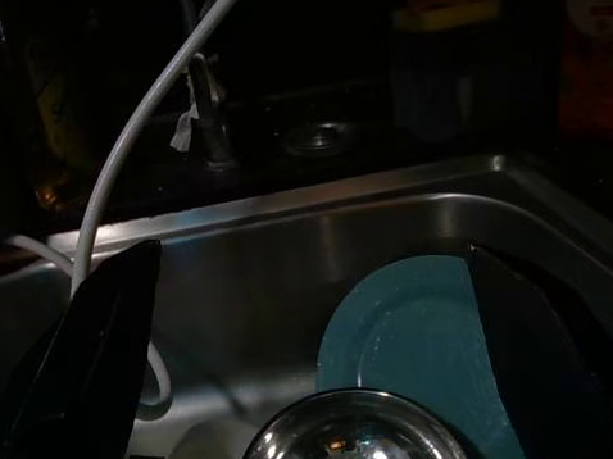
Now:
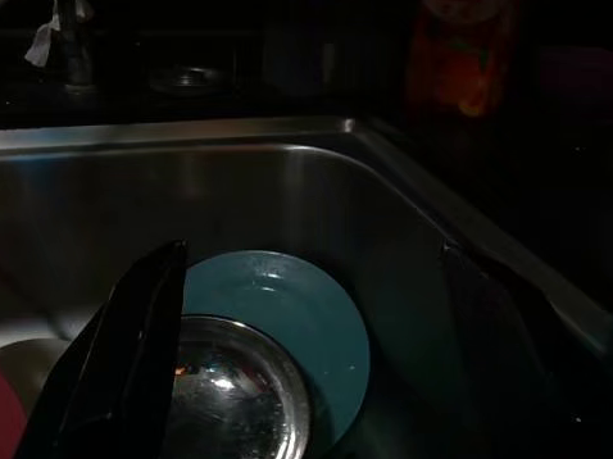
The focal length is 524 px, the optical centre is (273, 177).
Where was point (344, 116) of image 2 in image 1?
[490, 153]
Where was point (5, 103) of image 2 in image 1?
[159, 188]
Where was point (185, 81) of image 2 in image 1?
[318, 142]
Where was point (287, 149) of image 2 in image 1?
[432, 199]
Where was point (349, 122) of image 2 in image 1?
[497, 159]
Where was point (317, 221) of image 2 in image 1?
hidden
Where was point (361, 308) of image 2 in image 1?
hidden
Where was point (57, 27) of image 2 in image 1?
[195, 116]
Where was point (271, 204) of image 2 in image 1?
[422, 256]
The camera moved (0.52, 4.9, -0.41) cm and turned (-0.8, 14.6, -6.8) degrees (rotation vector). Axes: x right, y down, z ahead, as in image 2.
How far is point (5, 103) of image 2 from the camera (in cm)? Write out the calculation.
Match in image 1: (159, 188)
Lens distortion: small
Without the rotation = (159, 188) rotated by (0.8, -14.6, 6.8) degrees = (8, 158)
Parallax in y = 158 - 103 = 55 px
Pixels from centre = 158 - 177 = -19 px
Depth = (focal length · move down - pixels from centre · move ahead) / parallax = (524 · 4.9 - (-19) · (-0.41)) / 55 = (2567.6 - 7.79) / 55 = 2559.81 / 55 = 46.5 cm
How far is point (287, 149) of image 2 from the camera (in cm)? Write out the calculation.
Match in image 1: (432, 199)
Lens distortion: small
Without the rotation = (432, 199) rotated by (0.8, -14.6, 6.8) degrees = (291, 201)
Parallax in y = 201 - 149 = 52 px
Pixels from centre = 201 - 177 = 24 px
Depth = (focal length · move down - pixels from centre · move ahead) / parallax = (524 · 4.9 - 24 · (-0.41)) / 52 = (2567.6 - (-9.84)) / 52 = 2577.44 / 52 = 49.6 cm
